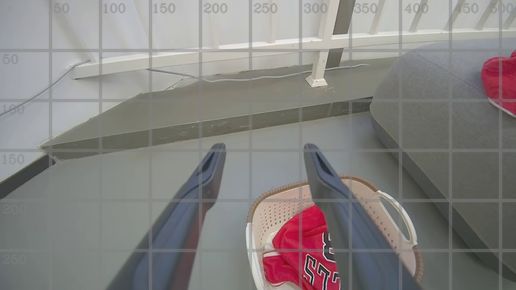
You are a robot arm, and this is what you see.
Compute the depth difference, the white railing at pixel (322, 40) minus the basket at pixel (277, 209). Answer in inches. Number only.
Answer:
9.8
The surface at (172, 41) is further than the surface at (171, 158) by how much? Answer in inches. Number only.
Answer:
6.5
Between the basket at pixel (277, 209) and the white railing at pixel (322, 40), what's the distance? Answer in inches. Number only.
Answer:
23.7
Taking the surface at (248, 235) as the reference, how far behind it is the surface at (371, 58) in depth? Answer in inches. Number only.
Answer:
26.6
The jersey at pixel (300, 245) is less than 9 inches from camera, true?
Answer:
No.
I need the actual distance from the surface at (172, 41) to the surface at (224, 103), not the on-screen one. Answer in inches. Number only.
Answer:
14.6
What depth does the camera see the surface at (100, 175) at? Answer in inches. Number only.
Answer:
24.0
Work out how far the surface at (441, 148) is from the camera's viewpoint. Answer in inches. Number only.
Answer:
16.4
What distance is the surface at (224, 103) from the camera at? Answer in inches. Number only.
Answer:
29.2
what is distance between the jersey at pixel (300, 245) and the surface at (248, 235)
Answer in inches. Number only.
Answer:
5.5
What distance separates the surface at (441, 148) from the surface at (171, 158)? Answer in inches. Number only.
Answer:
29.0
